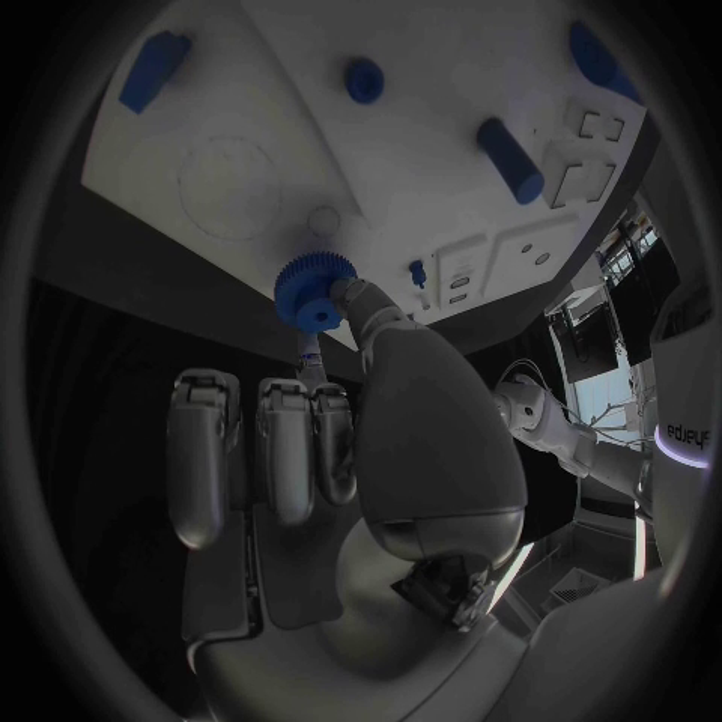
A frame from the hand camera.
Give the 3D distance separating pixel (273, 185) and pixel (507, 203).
178 mm.

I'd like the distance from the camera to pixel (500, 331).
475 mm.

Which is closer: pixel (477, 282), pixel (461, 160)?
Pixel (461, 160).

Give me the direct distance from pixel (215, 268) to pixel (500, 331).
617 mm.

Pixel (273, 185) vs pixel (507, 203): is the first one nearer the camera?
Yes.

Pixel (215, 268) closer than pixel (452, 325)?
Yes.

